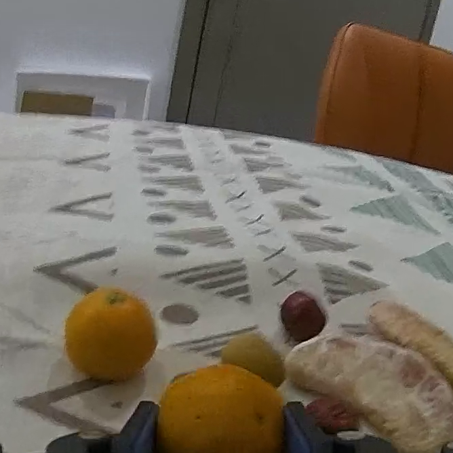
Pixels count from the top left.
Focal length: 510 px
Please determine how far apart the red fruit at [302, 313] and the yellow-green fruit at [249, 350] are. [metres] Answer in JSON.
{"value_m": 0.047}

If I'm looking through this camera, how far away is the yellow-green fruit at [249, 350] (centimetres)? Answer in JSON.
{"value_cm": 20.4}

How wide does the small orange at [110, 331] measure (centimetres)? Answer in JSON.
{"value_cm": 3.7}

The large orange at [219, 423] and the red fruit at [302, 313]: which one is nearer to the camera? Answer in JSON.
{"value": "large orange"}

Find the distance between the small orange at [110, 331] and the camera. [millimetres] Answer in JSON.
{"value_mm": 190}

